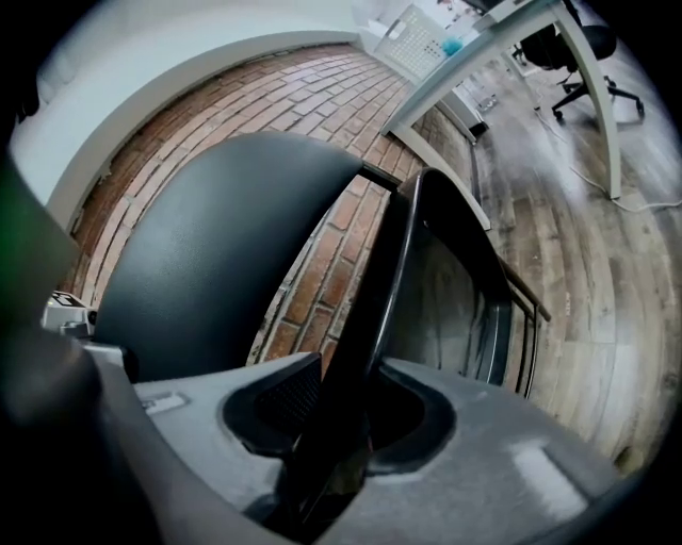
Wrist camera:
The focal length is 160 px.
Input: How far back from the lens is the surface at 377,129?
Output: 499 millimetres.
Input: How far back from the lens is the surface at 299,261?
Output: 345 millimetres.
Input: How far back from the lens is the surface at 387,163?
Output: 488 millimetres.
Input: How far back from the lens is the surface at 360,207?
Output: 423 millimetres.
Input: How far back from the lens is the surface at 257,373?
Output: 62 millimetres.
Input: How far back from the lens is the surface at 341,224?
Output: 393 millimetres.
